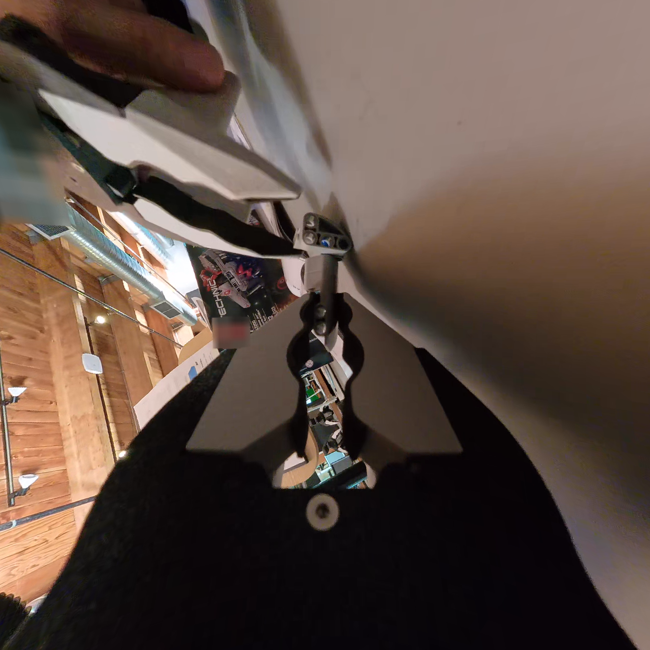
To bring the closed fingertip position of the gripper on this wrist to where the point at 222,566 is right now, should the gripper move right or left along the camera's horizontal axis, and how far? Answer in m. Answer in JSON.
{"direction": "left", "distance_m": 0.016}

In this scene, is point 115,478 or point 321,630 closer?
point 321,630

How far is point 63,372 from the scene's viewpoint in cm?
325.7

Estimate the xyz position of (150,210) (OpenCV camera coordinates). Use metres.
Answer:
(-0.100, -0.066, 0.157)

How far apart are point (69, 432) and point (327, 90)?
4281mm

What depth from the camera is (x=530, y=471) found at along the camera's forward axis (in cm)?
6.0

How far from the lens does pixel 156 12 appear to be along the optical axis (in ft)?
0.449

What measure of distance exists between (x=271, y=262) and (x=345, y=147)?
364 millimetres

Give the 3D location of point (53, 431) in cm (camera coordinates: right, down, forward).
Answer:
(-294.1, 115.3, 295.3)

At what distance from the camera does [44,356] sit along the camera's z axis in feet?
10.694

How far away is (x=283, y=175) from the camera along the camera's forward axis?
111 millimetres

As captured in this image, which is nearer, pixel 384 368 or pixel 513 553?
pixel 513 553

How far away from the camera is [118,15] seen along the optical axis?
0.107m

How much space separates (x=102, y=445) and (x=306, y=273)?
4031 mm

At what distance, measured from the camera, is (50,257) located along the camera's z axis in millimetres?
3755

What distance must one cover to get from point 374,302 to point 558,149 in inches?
3.80

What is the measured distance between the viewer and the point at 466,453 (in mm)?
64

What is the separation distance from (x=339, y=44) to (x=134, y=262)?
5770mm

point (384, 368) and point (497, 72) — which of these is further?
point (384, 368)

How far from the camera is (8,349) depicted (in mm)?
2883

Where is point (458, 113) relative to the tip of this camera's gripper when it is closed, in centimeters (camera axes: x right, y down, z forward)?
(2.4, -2.4, -10.4)

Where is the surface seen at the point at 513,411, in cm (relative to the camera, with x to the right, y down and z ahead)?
(5.0, 2.3, 7.2)

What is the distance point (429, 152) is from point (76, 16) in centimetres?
15.0

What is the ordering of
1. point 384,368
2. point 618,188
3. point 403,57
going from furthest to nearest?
point 384,368 → point 403,57 → point 618,188

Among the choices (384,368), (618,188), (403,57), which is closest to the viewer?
(618,188)

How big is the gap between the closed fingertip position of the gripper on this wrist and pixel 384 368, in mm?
73

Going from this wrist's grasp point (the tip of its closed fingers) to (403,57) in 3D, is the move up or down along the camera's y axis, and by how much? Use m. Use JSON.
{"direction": "up", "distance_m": 0.039}
